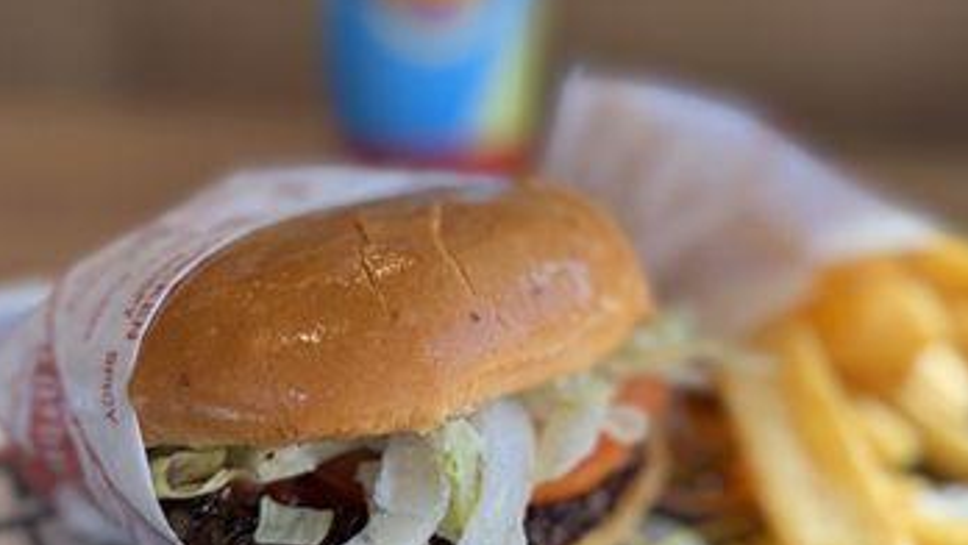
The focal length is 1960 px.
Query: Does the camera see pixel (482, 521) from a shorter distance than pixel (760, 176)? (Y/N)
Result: Y
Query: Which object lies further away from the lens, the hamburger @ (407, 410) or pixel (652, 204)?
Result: pixel (652, 204)
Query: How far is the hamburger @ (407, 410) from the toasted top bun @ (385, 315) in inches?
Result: 0.8
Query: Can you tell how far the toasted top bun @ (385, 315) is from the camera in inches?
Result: 15.5
